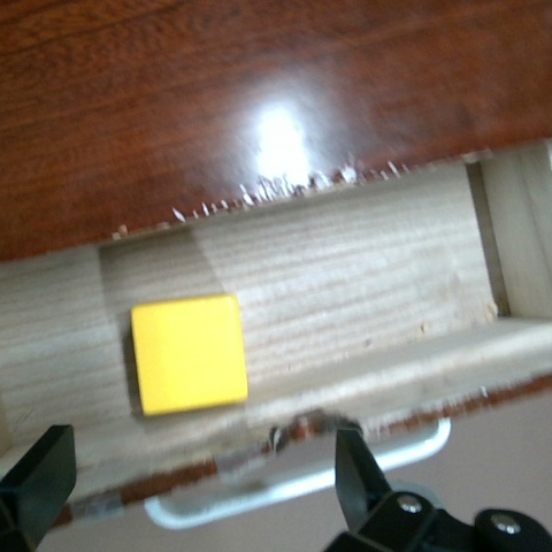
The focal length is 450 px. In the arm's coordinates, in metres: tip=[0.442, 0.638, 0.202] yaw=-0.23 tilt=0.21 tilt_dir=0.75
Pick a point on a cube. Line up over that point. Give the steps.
Cube: pixel (189, 353)
Going straight down, the gripper lands at: (203, 409)
Error right in the picture: about -0.007 m
Error up in the picture: about 0.028 m
Picture right, in the arm's axes = (cos(yaw), sin(yaw)) = (cos(-0.23), sin(-0.23)) = (0.974, -0.228)
Picture up, in the arm's axes = (-sin(yaw), cos(yaw)) = (0.228, 0.974)
Move = error right * picture right + error up * picture up = -0.007 * (0.974, -0.228) + 0.028 * (0.228, 0.974) = (0.000, 0.029) m
New position = tip + move = (0.442, 0.638) + (0.000, 0.029) = (0.442, 0.667) m
Length of the move = sqrt(0.000^2 + 0.029^2) = 0.029 m
Lined up before moving (within 0.02 m)? 0.029 >= 0.02, so no
